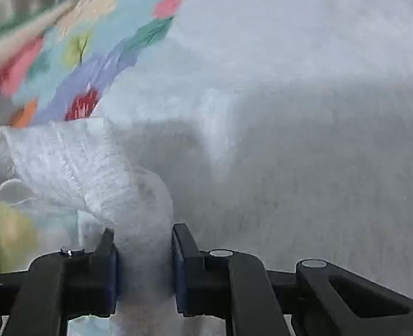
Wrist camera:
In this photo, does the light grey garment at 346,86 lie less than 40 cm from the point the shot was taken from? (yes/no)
Yes
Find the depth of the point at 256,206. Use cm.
21.5
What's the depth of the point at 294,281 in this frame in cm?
9.5
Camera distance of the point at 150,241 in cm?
13.0
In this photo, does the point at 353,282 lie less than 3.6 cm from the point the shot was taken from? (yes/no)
No
